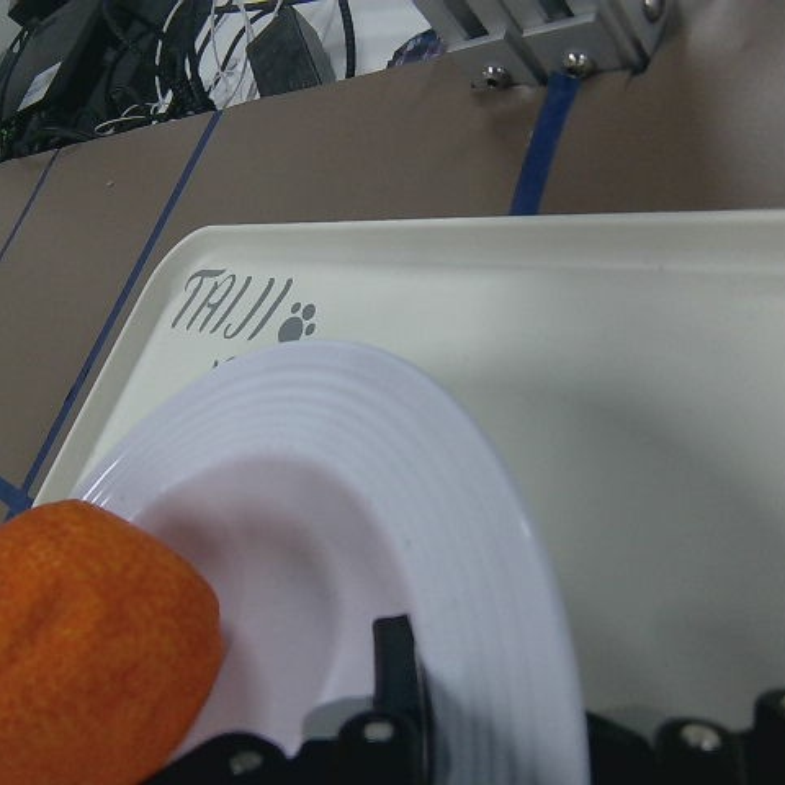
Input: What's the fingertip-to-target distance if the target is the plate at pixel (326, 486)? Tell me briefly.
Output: Estimated at 5 cm.
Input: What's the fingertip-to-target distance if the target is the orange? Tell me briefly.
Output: Estimated at 7 cm.
